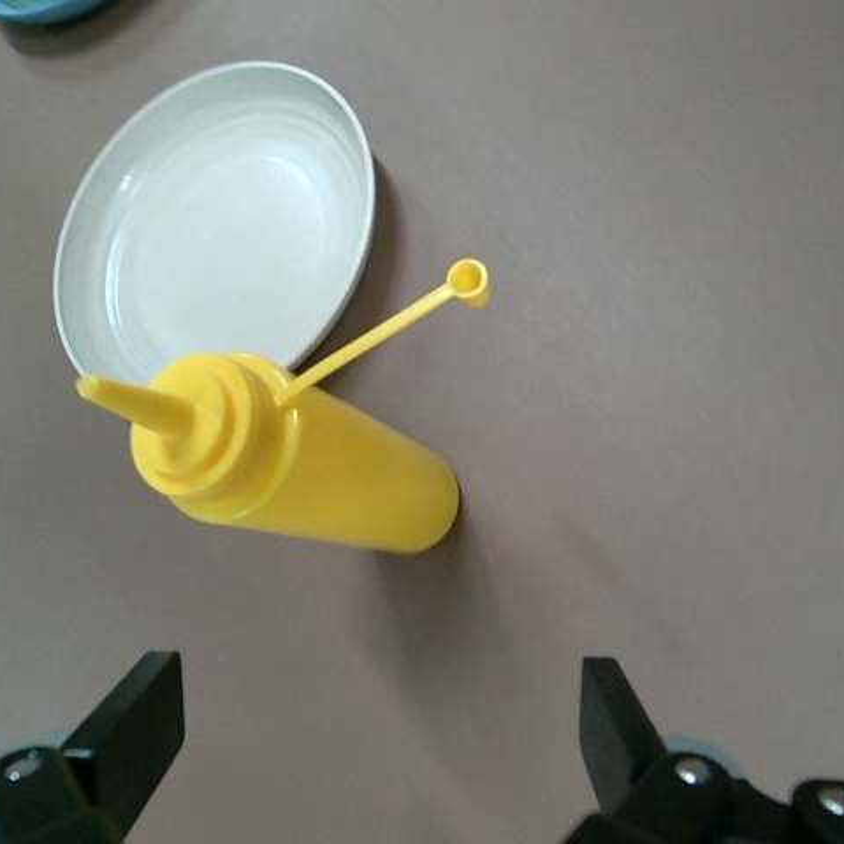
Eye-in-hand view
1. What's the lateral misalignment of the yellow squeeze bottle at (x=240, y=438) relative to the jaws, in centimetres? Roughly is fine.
Compared with the fingertips, the yellow squeeze bottle at (x=240, y=438) sits off to the side by 4 cm to the left.
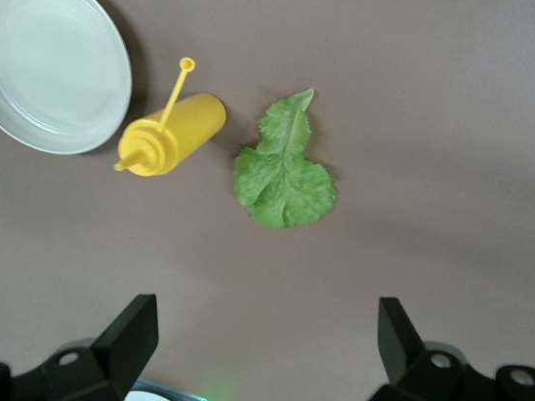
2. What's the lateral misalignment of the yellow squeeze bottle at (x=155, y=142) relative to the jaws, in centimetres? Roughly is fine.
Compared with the fingertips, the yellow squeeze bottle at (x=155, y=142) sits off to the side by 10 cm to the left.
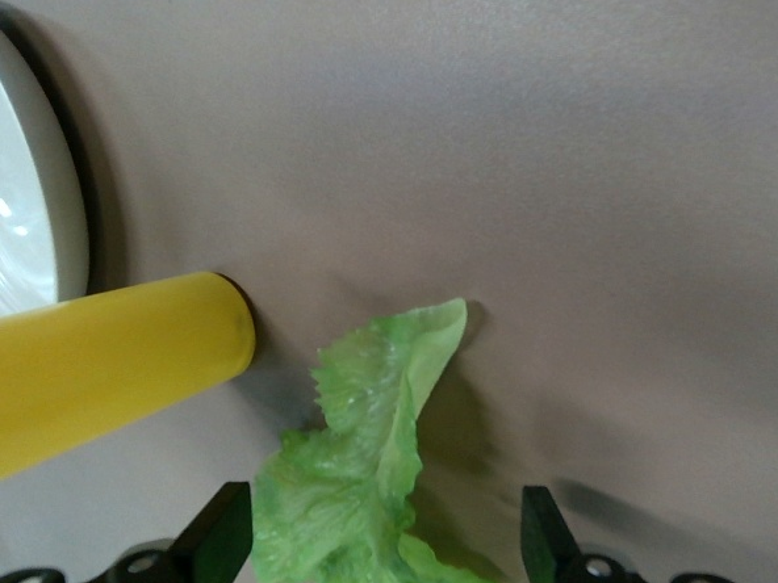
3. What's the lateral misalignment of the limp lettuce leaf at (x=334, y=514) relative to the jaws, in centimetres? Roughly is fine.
Compared with the fingertips, the limp lettuce leaf at (x=334, y=514) sits off to the side by 2 cm to the left.
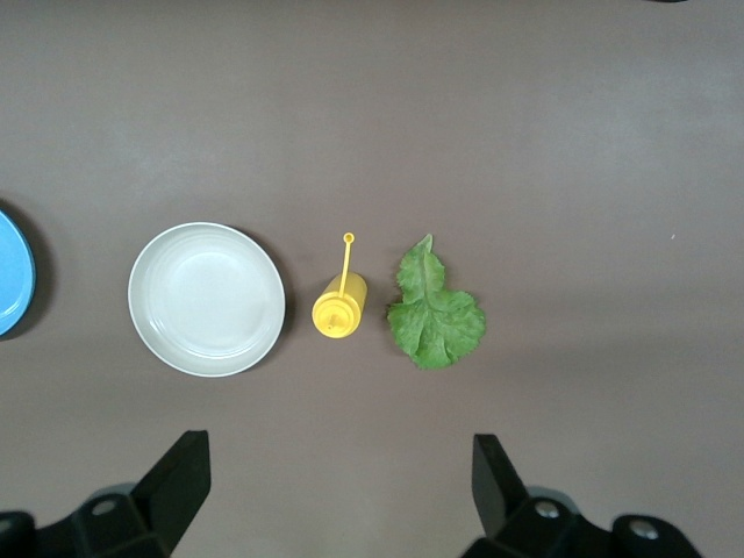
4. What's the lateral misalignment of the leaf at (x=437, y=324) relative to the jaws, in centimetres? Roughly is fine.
Compared with the fingertips, the leaf at (x=437, y=324) sits off to the side by 9 cm to the right.
